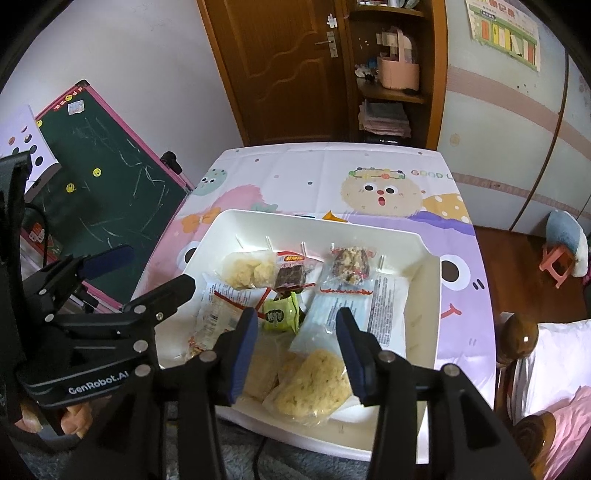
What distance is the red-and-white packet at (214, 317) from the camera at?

About 10.3 in.

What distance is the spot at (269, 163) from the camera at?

About 21.6 in.

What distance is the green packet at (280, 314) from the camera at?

About 10.3 in.

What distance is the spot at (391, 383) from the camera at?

About 2.4 in.

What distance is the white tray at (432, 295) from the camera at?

About 8.4 in.

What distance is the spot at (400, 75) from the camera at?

About 26.6 in.

